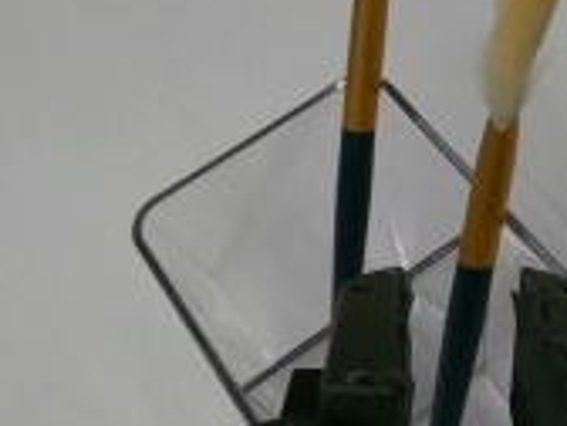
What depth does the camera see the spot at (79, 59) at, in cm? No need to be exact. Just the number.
33
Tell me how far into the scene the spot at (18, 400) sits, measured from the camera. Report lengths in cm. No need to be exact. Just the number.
26
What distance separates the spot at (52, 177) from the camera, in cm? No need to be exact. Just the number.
30
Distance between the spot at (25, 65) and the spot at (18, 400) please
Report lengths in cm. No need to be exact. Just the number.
15
